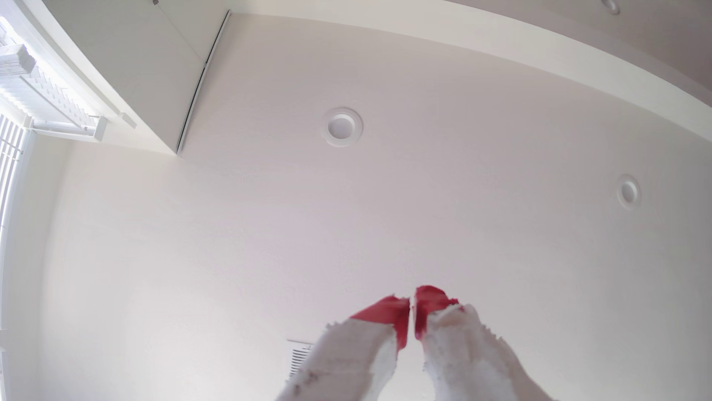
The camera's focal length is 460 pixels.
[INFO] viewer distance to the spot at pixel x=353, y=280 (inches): 30.5
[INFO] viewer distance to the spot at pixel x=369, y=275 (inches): 30.6
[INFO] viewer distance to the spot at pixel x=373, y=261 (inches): 30.8
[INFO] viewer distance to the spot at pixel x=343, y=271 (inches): 30.6
